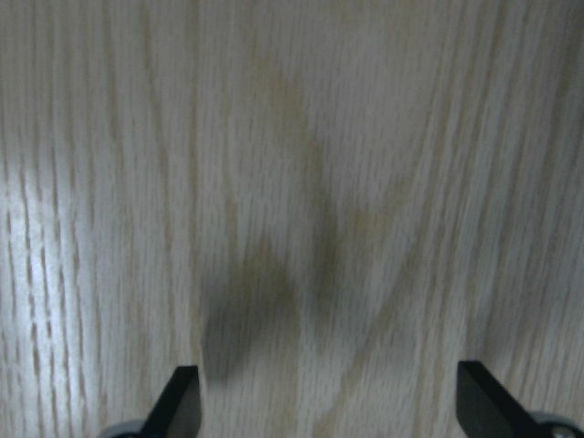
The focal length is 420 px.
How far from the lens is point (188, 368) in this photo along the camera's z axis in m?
0.141

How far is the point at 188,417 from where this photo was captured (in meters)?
0.131

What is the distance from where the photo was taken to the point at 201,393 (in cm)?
16.8

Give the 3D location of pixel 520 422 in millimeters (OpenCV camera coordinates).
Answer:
(58, 52, 108)

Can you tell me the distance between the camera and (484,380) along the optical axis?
0.423ft

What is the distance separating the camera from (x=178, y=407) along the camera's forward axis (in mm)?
121

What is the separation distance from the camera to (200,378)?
168mm

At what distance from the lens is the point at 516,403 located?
0.378 ft

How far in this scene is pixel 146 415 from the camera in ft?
0.556

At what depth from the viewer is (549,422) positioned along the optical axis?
11.2 cm
